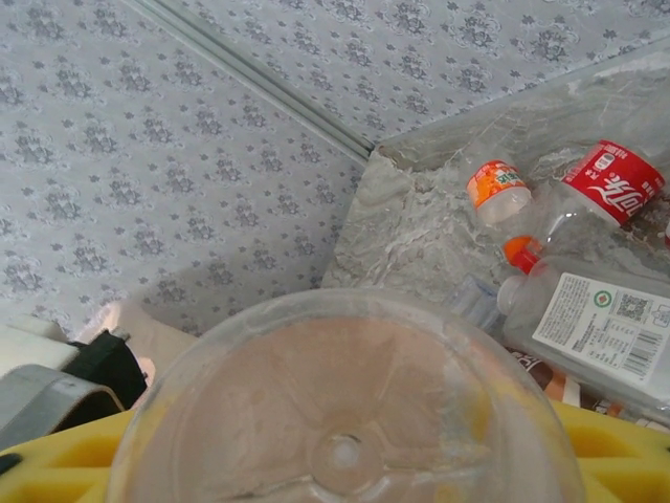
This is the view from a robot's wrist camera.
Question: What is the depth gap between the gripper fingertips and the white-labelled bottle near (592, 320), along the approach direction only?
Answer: Approx. 179 mm.

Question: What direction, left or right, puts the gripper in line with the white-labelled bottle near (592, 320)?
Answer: Going by the photo, right.

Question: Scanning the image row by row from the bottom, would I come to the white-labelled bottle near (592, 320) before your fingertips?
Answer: No.

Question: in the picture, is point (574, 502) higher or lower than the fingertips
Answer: In the picture, point (574, 502) appears lower than the fingertips.

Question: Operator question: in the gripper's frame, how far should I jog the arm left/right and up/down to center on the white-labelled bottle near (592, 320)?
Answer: Shift 188 mm to the right and 101 mm down.

